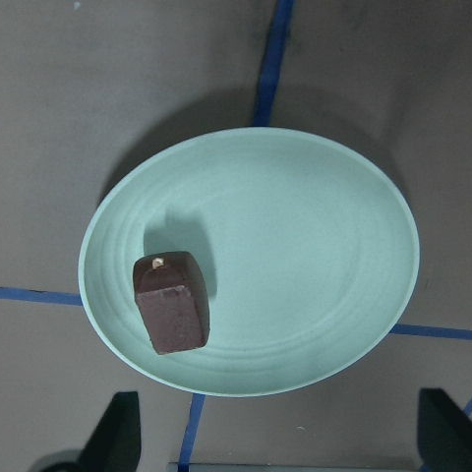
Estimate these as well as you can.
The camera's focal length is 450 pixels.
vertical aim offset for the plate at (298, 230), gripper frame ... 4.9 centimeters up.
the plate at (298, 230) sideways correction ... 2.2 centimeters right.
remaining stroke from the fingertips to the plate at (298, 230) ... 11.9 centimeters.
